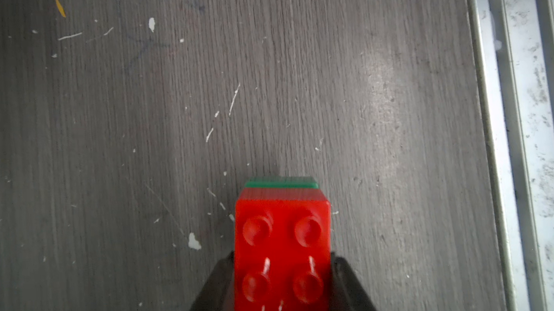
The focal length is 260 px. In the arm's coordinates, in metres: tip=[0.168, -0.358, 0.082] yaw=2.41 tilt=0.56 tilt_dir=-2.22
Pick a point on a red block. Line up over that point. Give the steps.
Red block: pixel (283, 217)
Where the gripper would land: (276, 274)
Gap right in the picture ≈ 0.003 m
Gap up in the picture ≈ 0.024 m
Picture right, in the arm's axes = (cos(yaw), sin(yaw)) = (cos(2.41), sin(2.41)) = (-0.744, 0.668)
Picture up, in the arm's axes = (-sin(yaw), cos(yaw)) = (-0.668, -0.744)
Move = gap right × picture right + gap up × picture up = 0.003 × (-0.744, 0.668) + 0.024 × (-0.668, -0.744) = (-0.018, -0.016) m
New position = tip + move = (0.168, -0.358) + (-0.018, -0.016) = (0.150, -0.374) m
Distance to move = √((-0.018)² + (-0.016)²) = 0.024 m
Lined up to begin with (within 0.02 m)? 0.024 ≥ 0.02, so no
